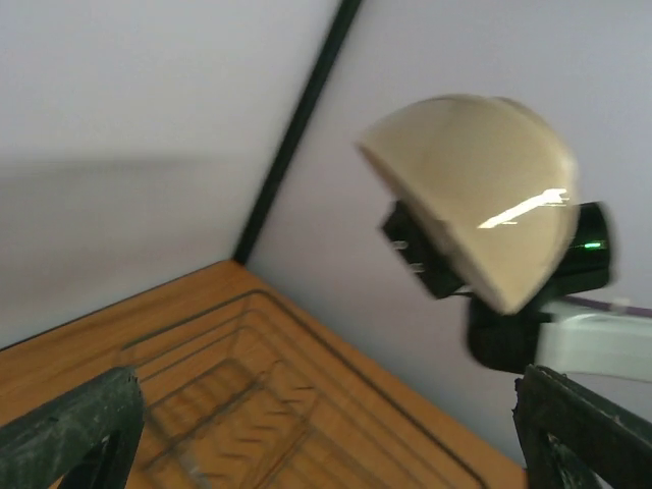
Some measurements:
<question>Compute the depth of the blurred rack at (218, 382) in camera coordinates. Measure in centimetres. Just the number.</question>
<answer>57.8</answer>
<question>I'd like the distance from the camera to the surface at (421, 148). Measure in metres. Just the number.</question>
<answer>0.187</answer>
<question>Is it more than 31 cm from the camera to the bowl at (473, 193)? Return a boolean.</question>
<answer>false</answer>
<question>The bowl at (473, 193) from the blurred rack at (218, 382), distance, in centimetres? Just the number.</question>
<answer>50.9</answer>
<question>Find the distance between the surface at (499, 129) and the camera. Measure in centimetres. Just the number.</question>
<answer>18.1</answer>
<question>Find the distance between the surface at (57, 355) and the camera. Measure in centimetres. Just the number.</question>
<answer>50.2</answer>
